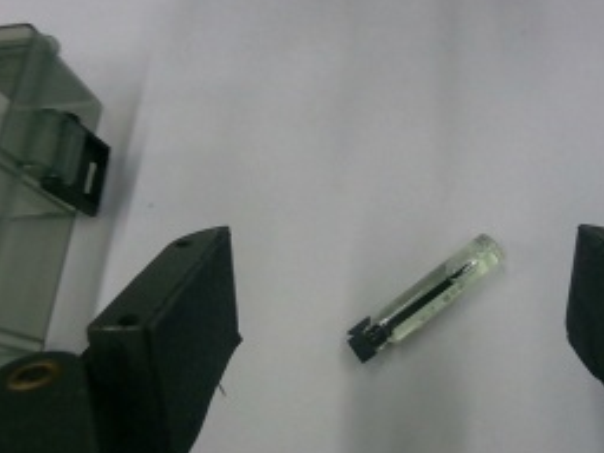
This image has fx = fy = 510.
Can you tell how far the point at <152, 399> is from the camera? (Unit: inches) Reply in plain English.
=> The point at <152, 399> is at a depth of 2.8 in.
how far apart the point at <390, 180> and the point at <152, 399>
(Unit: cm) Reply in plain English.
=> In the real scene, the point at <390, 180> and the point at <152, 399> are separated by 11.6 cm, point to point.
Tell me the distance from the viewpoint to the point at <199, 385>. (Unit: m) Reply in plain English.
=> Seen from the camera, the point at <199, 385> lies at a depth of 0.083 m.
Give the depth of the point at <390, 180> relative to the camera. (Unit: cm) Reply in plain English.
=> The range from the camera to the point at <390, 180> is 16.8 cm.
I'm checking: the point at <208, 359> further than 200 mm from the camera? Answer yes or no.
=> no
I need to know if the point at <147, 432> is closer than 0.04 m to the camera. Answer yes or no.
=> no
